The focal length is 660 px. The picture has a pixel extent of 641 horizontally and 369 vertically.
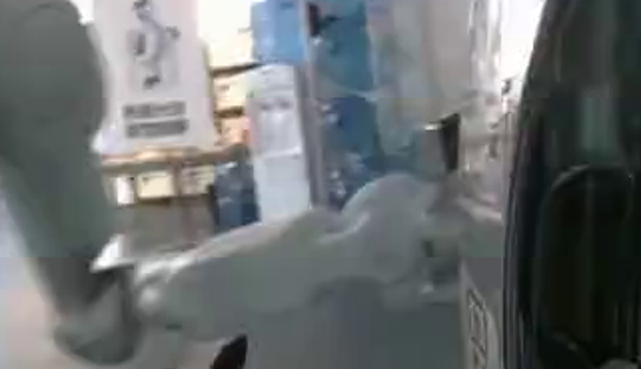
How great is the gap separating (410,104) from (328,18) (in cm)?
57.9

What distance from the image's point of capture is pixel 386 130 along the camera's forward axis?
300.6 cm

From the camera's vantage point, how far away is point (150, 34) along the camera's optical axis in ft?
10.634

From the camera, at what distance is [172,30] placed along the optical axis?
126.80 inches

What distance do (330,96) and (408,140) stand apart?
0.458m

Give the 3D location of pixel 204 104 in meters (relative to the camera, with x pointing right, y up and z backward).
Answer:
(-0.555, 0.385, -3.255)

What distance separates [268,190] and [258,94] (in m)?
0.476

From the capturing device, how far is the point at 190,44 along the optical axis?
3.219 metres

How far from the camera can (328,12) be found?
2991 mm

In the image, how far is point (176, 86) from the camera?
10.698 feet

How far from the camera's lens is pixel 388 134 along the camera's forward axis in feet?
9.894

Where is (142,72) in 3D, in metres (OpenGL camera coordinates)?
(-0.856, 0.541, -3.275)

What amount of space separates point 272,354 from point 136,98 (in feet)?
6.168

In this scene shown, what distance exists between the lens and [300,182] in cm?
326.5

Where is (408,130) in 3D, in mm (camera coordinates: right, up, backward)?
(435, 263, -3230)

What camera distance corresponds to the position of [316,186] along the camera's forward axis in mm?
3237
